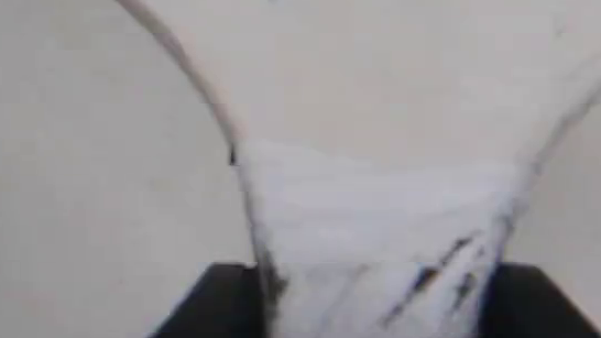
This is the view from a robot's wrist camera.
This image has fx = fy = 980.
In this image, the depth of the point at 86,161 is roughly 319 millimetres.
Along the camera's viewing axis, the point at 518,65 is 106 millimetres out.
In the real scene, the point at 397,200 and the point at 569,252 are separated by 210 millimetres, point to point.
The estimated depth of the point at 397,200 from the camera is 103 millimetres.
The camera depth at the point at 370,56 is 107 millimetres.
The point at 369,203 sits 103 millimetres from the camera.
Depth comparison of the point at 370,248 and the point at 569,252: the farther is the point at 569,252.
The estimated distance from the point at 370,56 to the point at 369,203 is 16 millimetres.
